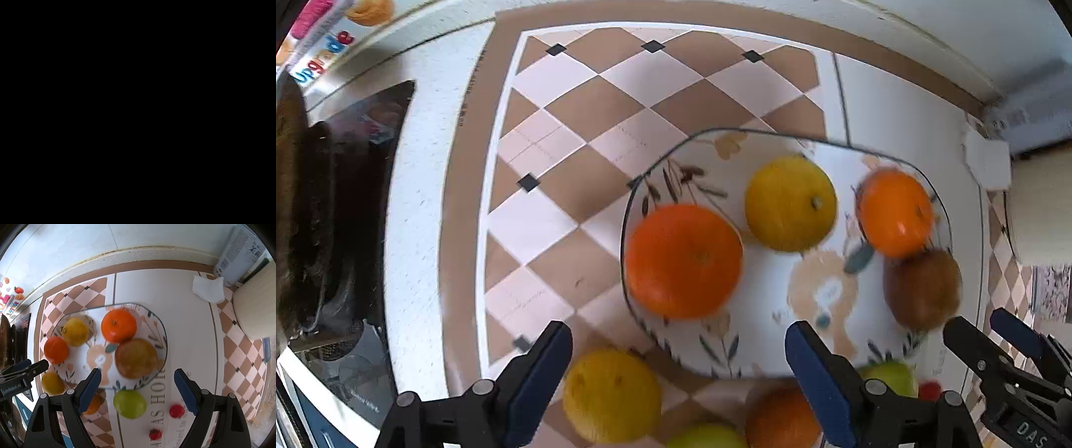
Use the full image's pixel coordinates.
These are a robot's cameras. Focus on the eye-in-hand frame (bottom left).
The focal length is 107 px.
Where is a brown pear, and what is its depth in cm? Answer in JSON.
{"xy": [136, 358], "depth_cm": 13.5}
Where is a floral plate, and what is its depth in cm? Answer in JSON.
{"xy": [81, 370], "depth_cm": 20.4}
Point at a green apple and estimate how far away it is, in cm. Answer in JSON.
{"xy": [129, 404], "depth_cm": 14.9}
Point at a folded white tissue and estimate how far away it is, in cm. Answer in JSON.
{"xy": [208, 289], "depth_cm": 18.6}
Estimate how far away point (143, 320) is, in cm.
19.3
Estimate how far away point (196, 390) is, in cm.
7.0
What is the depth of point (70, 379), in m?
0.190
